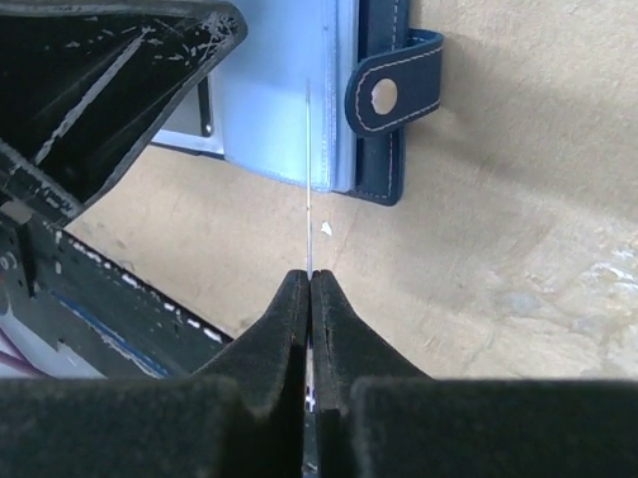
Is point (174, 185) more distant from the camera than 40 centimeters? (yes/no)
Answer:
no
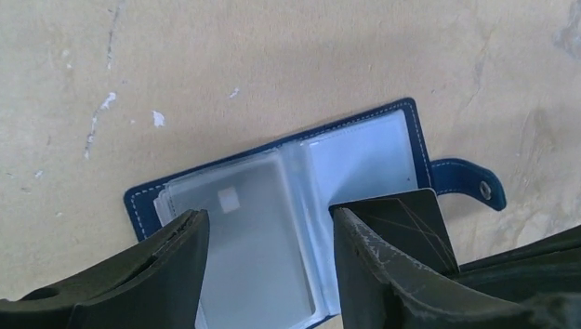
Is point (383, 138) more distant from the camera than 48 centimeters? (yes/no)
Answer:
no
